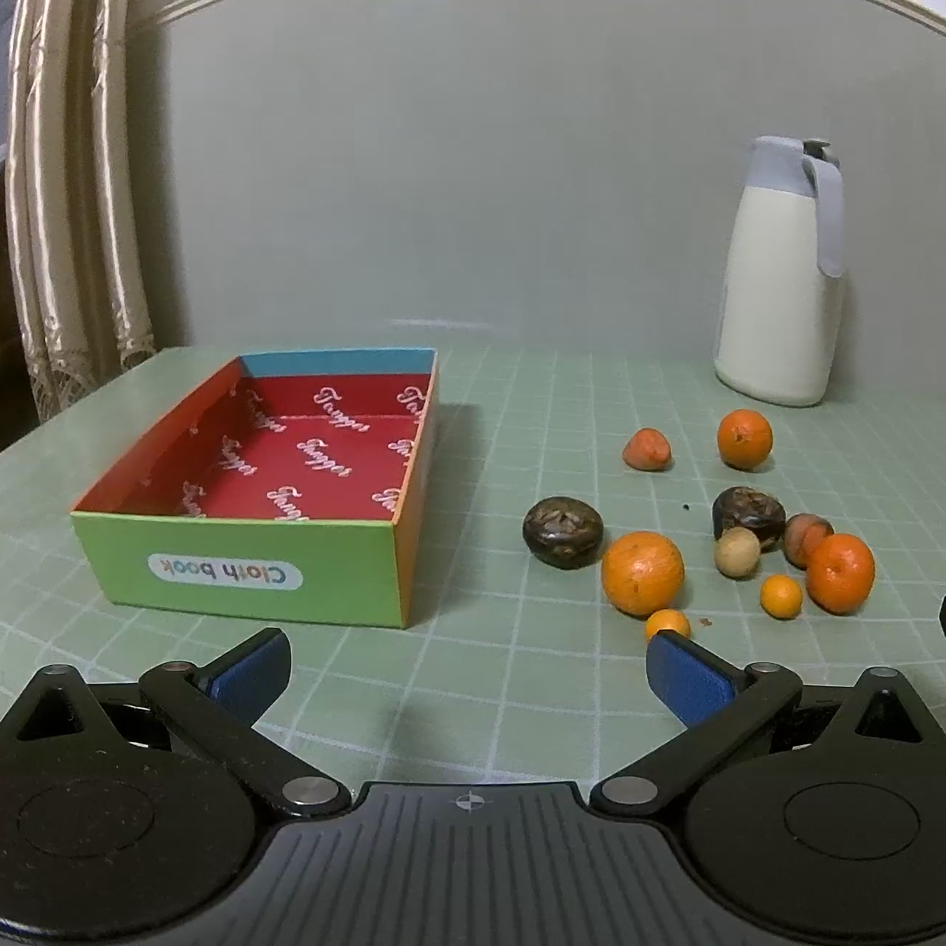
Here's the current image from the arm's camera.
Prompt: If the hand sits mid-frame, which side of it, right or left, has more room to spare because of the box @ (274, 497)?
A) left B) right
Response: B

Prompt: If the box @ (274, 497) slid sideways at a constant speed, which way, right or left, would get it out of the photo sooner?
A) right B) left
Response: B

